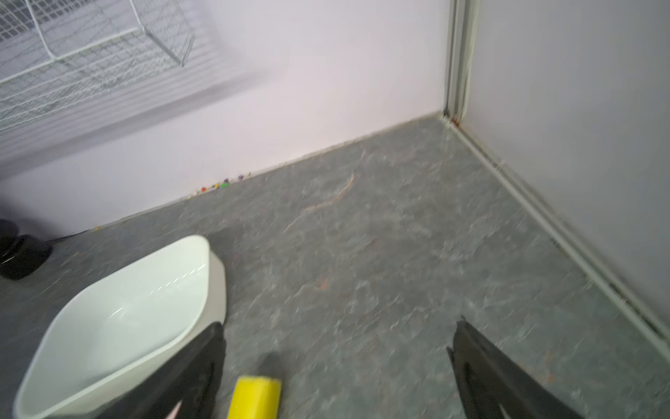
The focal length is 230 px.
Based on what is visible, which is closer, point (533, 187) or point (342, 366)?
point (342, 366)

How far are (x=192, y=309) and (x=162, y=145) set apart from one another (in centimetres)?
34.2

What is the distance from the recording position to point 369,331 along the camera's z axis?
292 millimetres

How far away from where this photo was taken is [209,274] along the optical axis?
0.33 metres

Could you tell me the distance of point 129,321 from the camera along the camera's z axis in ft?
1.30

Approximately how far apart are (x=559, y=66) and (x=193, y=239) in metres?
0.56

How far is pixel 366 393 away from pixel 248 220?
0.34m

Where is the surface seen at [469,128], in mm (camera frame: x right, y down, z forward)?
(282, -151, 495)

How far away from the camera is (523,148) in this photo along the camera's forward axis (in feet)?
1.24

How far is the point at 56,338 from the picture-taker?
0.33 meters

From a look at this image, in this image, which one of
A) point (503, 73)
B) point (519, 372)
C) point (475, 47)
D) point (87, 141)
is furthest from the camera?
point (87, 141)

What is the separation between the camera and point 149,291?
15.82 inches

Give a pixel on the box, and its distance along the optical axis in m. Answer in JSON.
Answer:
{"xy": [217, 283], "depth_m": 0.344}

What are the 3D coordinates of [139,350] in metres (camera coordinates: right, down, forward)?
(-0.299, 0.206, 0.357)

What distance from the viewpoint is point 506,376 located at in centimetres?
6.3

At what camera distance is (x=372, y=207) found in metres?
0.42

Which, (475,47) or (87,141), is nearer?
(475,47)

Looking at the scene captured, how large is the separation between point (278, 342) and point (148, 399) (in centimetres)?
27.9
